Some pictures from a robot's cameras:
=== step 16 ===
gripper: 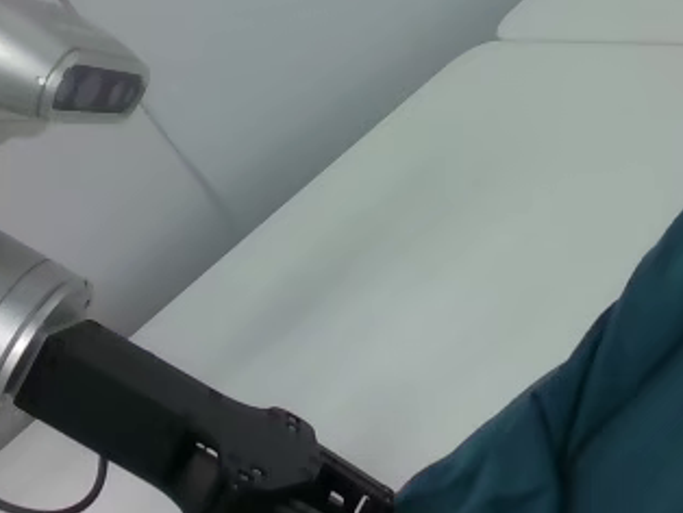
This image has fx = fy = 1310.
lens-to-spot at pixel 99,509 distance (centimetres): 67.3
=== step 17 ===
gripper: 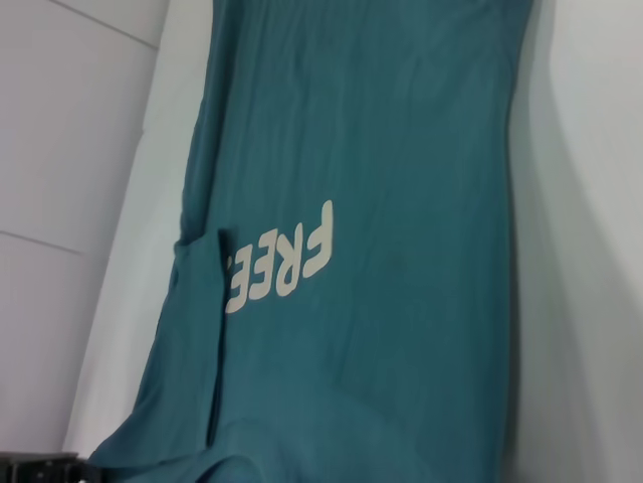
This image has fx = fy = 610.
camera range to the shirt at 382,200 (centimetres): 34.7
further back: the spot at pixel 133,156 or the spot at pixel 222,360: spot at pixel 133,156
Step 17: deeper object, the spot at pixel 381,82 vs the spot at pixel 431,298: spot at pixel 381,82
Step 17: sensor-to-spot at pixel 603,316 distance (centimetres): 22.1
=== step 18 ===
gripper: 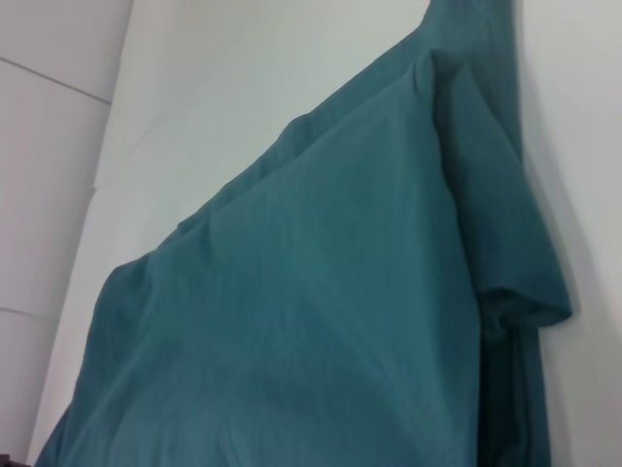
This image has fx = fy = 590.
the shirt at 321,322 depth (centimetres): 30.8
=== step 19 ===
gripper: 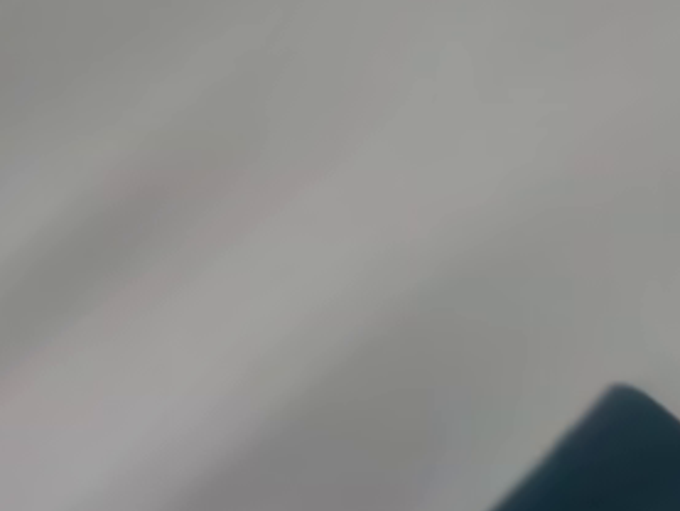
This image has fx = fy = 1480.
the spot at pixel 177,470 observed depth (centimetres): 37.7
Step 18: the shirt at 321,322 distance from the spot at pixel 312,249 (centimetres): 4.3
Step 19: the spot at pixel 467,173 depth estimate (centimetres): 40.3
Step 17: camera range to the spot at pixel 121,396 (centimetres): 69.7
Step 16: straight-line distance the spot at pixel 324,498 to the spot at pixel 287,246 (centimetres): 34.9
